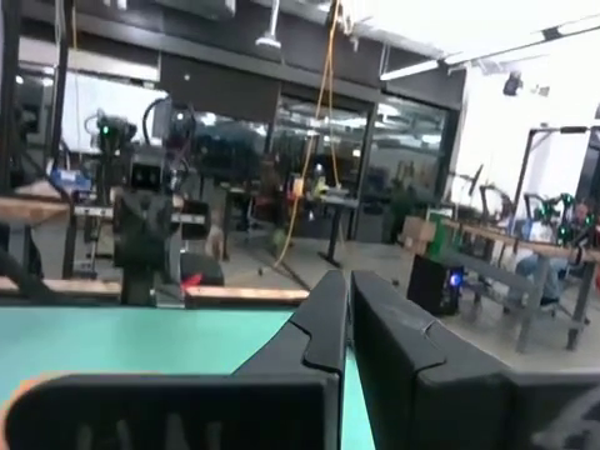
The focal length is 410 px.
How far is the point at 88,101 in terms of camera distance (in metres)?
3.744

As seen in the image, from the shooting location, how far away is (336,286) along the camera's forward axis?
92mm

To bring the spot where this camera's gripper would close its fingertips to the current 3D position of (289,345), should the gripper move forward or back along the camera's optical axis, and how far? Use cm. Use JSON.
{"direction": "back", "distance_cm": 4.3}

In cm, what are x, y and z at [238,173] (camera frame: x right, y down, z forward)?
(-64.7, -54.8, 429.0)

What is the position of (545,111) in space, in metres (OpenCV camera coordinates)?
(2.796, -1.288, 4.434)

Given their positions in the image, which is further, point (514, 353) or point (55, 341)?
point (514, 353)

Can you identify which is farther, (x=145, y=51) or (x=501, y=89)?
(x=501, y=89)

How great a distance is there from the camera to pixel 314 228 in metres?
4.843

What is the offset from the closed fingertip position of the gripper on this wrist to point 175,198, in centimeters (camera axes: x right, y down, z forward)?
(-20.6, -5.9, 52.1)

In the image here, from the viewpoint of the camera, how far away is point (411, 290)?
3512mm

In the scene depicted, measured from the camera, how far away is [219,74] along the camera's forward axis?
406.8 centimetres

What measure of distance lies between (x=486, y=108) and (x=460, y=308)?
8.464ft

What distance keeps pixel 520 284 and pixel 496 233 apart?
0.442 m

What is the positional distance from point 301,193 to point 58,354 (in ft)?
11.686

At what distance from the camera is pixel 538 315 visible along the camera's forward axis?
2.912 m

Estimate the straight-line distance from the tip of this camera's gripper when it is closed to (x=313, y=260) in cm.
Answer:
420.9

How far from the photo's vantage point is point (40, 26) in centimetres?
341.9

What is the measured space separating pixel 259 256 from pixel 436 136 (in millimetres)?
2904

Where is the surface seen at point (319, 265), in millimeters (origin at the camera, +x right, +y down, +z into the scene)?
(200, 410, 4120)

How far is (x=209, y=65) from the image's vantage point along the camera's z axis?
402.2 centimetres

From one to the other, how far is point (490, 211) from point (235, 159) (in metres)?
2.539

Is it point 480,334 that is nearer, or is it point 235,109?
point 480,334

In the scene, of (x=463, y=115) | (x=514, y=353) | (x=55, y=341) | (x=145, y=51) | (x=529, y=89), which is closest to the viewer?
(x=55, y=341)

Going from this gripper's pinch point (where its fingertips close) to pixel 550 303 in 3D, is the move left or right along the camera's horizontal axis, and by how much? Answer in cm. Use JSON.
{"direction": "right", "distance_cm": 198.0}

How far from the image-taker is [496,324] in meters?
3.247

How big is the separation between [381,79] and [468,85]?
4.131 feet

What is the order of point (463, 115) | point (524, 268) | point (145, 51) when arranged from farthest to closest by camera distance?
point (463, 115) > point (145, 51) > point (524, 268)
